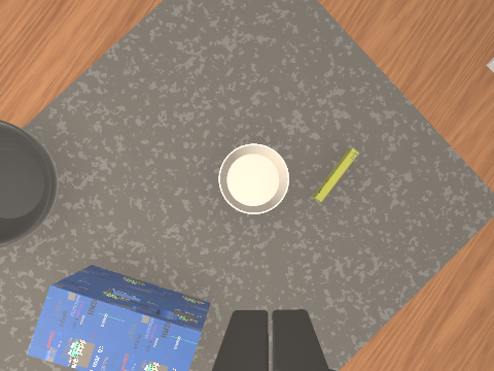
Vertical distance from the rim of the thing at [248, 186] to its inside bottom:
0.06 metres
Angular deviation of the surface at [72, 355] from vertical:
90 deg
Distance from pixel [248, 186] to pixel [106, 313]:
0.17 metres
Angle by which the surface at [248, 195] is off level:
0 deg
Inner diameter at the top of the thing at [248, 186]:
0.06 metres
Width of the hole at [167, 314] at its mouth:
0.02 metres
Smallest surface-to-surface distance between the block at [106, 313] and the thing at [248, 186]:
0.09 metres
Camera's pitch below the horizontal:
90 deg
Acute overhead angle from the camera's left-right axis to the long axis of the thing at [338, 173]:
52 deg
